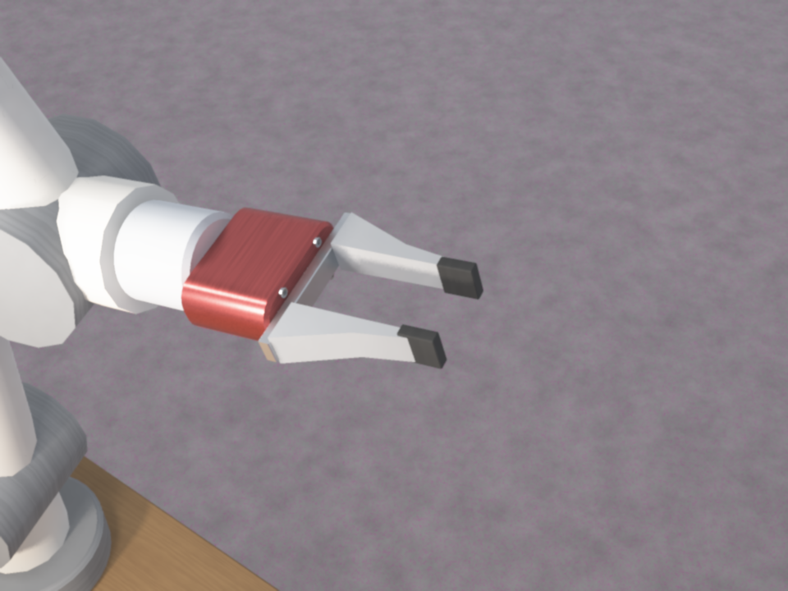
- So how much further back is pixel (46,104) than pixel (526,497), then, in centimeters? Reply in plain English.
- Estimated 103.1cm.
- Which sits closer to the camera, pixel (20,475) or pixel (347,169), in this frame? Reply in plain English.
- The closer one is pixel (20,475).
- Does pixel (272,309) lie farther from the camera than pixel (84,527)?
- no
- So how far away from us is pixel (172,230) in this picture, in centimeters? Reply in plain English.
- It's 51.9cm away.
